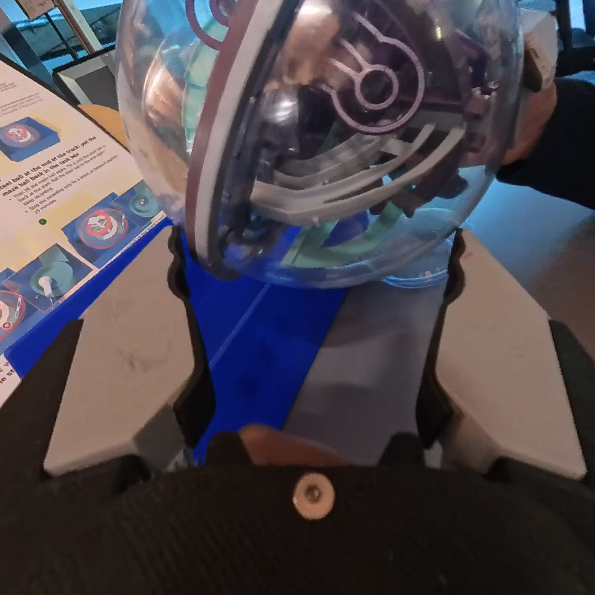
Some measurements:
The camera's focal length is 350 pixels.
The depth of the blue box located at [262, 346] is 23 centimeters.
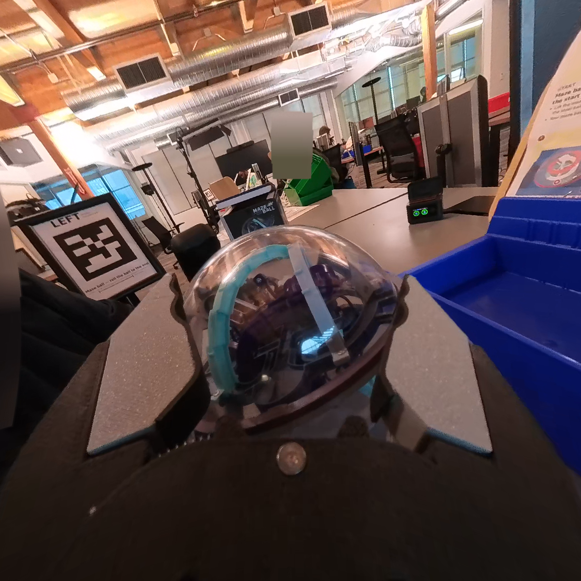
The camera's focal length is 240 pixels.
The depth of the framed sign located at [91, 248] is 74 centimeters.
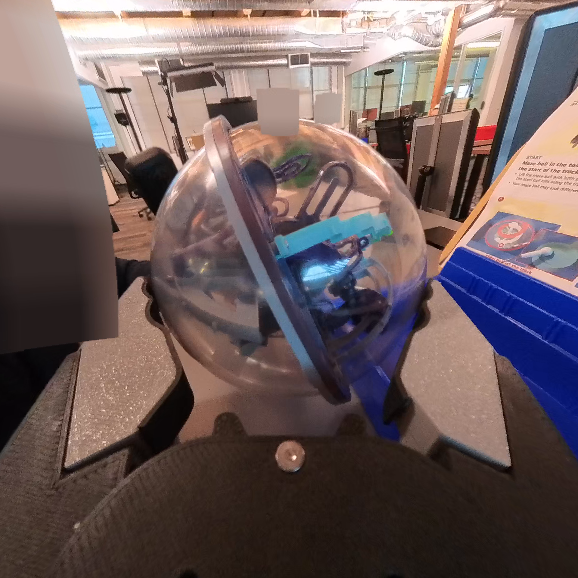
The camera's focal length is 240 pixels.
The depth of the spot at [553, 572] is 4 centimeters.
